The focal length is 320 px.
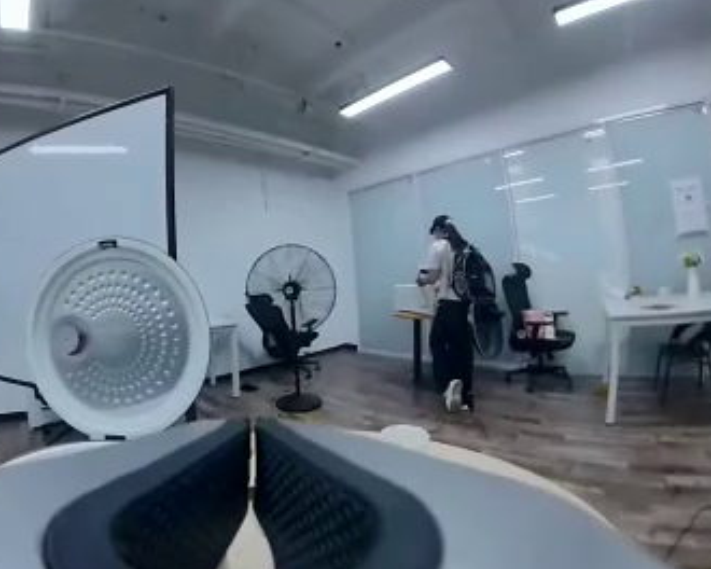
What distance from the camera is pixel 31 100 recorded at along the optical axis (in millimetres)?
1506

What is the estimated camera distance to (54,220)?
0.692m

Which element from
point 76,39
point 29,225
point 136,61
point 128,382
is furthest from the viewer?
point 136,61

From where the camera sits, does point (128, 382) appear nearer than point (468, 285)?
Yes

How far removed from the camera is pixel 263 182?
3.889m

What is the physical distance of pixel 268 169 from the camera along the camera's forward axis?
395.1 cm

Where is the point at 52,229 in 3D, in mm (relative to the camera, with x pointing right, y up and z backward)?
(-901, 162, -692)

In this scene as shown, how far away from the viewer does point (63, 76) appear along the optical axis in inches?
72.49

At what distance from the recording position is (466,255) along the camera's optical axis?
2.754m

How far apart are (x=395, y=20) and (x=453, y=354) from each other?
330.5 centimetres

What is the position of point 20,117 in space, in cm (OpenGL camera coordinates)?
(-292.3, 154.8, -168.0)

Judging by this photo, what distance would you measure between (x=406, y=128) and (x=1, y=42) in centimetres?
454.4

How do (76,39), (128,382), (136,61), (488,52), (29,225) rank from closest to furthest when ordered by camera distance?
1. (128,382)
2. (29,225)
3. (76,39)
4. (136,61)
5. (488,52)

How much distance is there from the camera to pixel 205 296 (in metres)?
3.186

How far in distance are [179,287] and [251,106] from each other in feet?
12.896

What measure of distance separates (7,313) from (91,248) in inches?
36.28

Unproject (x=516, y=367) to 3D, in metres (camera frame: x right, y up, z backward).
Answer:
(1.718, -0.868, -3.455)

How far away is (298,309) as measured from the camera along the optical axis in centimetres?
282.7

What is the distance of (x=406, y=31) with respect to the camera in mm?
2865

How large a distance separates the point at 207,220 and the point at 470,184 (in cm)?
302.6

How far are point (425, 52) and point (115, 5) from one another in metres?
3.346

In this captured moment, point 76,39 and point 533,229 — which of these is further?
point 533,229

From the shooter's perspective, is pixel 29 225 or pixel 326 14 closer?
pixel 29 225
